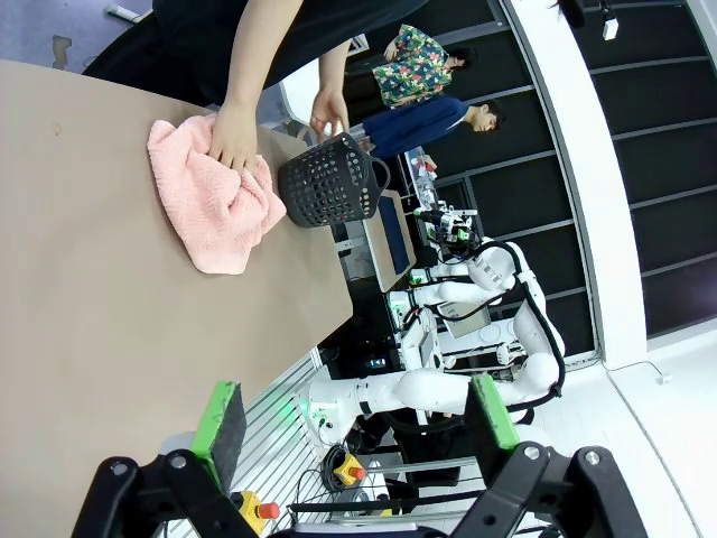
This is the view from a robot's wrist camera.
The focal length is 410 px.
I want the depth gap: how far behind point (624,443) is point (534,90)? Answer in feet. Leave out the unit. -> 4.4
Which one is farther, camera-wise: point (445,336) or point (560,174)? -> point (560,174)
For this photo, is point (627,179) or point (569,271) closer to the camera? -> point (627,179)
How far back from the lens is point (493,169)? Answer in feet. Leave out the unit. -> 15.4
